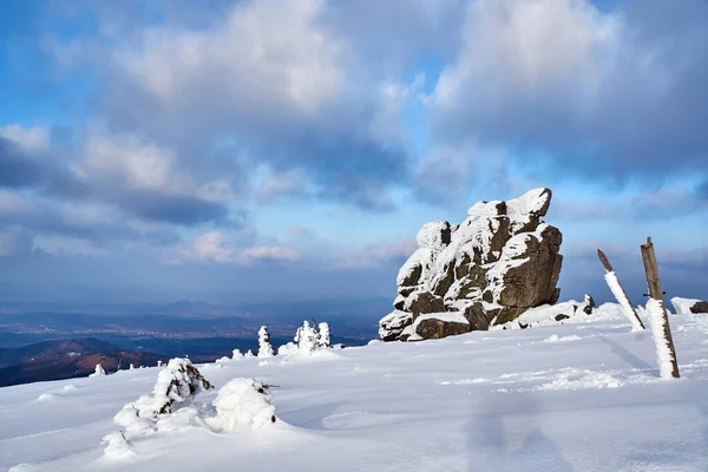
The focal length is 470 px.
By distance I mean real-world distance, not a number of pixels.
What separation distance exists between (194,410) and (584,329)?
24.0 meters

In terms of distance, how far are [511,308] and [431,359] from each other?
84.3 feet

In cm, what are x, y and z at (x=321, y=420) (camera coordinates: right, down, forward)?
(-65, 368, 930)

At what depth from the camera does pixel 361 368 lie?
19047 millimetres

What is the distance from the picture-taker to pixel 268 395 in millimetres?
7828

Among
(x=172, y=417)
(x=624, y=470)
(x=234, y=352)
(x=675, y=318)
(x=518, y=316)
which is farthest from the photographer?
(x=518, y=316)

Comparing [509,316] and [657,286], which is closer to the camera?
[657,286]

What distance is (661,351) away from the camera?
33.6ft

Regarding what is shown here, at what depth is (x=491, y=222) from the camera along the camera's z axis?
155ft

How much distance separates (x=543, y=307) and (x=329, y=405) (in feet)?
120

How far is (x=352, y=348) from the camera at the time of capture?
31.7m

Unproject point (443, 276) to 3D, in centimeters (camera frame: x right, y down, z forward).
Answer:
(923, 422, 4838)

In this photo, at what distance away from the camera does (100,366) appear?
1267 inches

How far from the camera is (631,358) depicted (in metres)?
14.6

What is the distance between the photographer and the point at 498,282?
143 ft

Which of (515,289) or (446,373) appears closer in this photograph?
(446,373)

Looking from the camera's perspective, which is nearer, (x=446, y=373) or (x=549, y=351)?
(x=446, y=373)

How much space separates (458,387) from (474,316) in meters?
32.0

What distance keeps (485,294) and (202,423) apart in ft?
131

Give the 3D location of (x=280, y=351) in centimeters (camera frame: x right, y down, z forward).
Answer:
(-532, 830, 3366)

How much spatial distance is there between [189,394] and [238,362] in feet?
63.7

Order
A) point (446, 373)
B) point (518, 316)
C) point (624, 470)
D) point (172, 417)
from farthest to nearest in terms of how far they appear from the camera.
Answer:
point (518, 316) > point (446, 373) > point (172, 417) > point (624, 470)

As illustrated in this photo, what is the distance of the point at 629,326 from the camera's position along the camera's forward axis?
85.0ft
